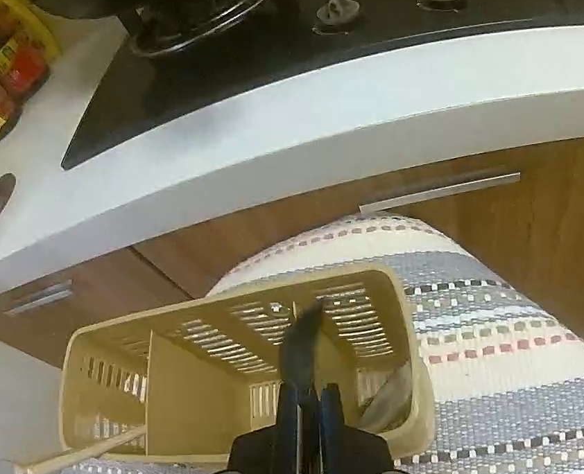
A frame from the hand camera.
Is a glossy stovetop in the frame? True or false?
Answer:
True
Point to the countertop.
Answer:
column 379, row 110
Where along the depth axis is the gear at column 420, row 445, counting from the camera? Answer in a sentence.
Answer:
This photo doesn't show any gear.
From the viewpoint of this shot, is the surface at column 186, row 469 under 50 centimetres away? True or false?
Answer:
True
